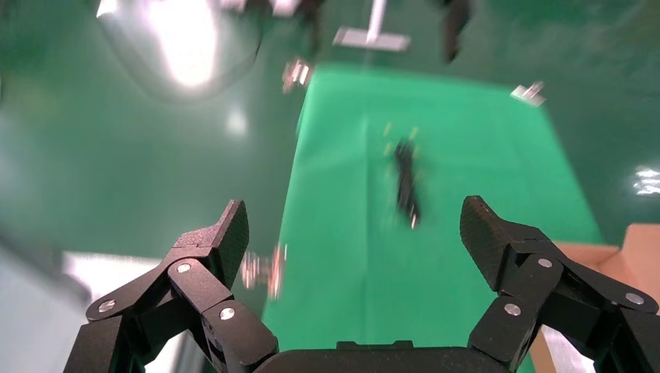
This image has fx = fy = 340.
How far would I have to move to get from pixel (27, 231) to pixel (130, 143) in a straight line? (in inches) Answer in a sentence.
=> The real-world distance between pixel (27, 231) and pixel (130, 143) is approximately 8.3 inches.
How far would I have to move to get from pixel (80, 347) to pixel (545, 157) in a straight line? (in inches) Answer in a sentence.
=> The real-world distance between pixel (80, 347) and pixel (545, 157) is approximately 33.1 inches.
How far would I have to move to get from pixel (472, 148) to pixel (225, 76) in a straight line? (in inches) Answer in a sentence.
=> The real-world distance between pixel (472, 148) and pixel (225, 76) is approximately 22.6 inches.
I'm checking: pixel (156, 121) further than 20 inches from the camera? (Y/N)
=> Y.
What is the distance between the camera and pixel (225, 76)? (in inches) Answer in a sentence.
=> From where the picture was taken, pixel (225, 76) is about 30.5 inches away.
